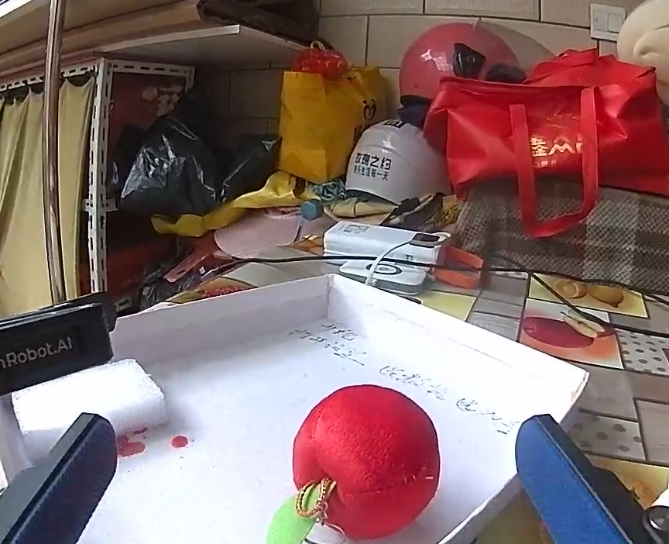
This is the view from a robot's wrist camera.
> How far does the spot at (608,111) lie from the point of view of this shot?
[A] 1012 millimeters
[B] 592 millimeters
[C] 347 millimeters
[B] 592 millimeters
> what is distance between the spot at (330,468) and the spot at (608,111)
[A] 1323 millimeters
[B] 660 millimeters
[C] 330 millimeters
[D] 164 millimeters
[B] 660 millimeters
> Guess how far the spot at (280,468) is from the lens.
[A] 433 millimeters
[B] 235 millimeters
[B] 235 millimeters
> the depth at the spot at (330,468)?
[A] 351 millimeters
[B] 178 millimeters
[B] 178 millimeters
